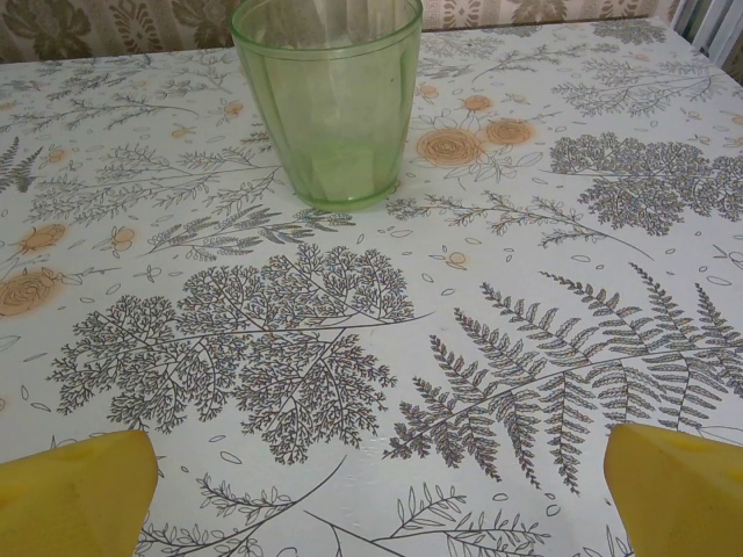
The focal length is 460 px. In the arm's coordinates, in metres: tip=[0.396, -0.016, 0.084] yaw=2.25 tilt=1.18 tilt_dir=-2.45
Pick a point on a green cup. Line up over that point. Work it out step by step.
Green cup: at (329, 64)
Where the gripper would land: (389, 534)
Offset right in the picture ≈ -0.016 m
Offset up in the picture ≈ 0.141 m
Picture right, in the arm's axes = (cos(yaw), sin(yaw)) = (cos(2.25), sin(2.25)) = (-0.628, 0.778)
Picture up, in the arm's axes = (-sin(yaw), cos(yaw)) = (-0.778, -0.628)
Move = offset right × picture right + offset up × picture up = -0.016 × (-0.628, 0.778) + 0.141 × (-0.778, -0.628) = (-0.100, -0.101) m
Target = tip + move = (0.396, -0.016) + (-0.100, -0.101) = (0.296, -0.117) m
Distance to move = √((-0.100)² + (-0.101)²) = 0.142 m
Lined up before moving (within 0.02 m)? 0.142 ≥ 0.02, so no
